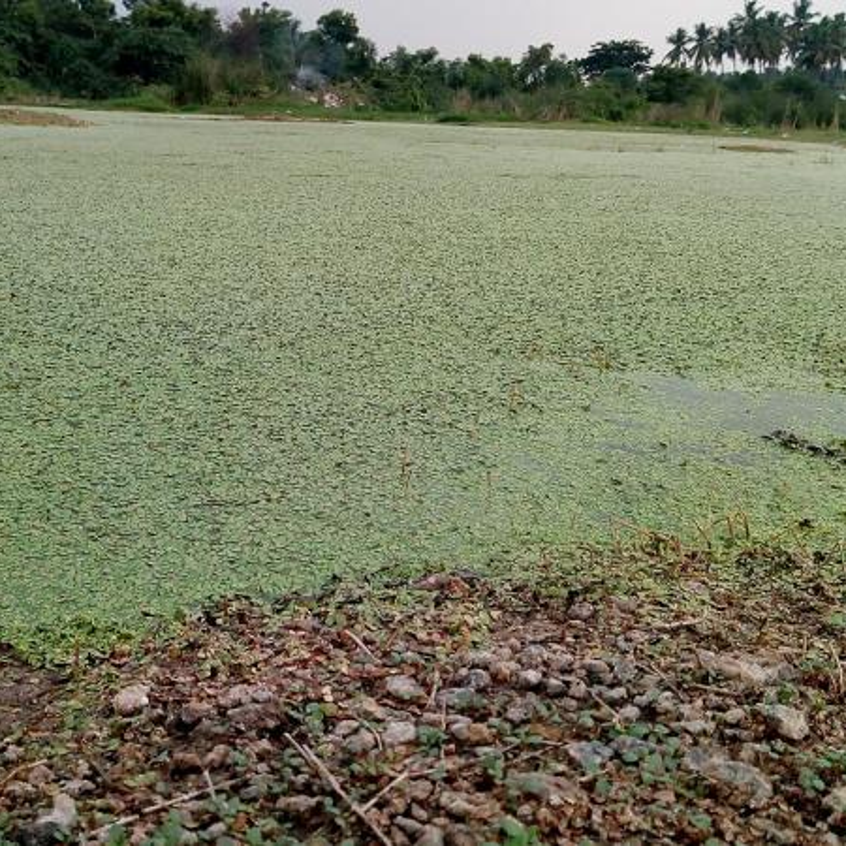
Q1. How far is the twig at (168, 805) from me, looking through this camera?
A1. ~2.13 m

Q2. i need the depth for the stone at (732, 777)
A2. ~2.18 m

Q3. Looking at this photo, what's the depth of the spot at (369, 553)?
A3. ~3.11 m

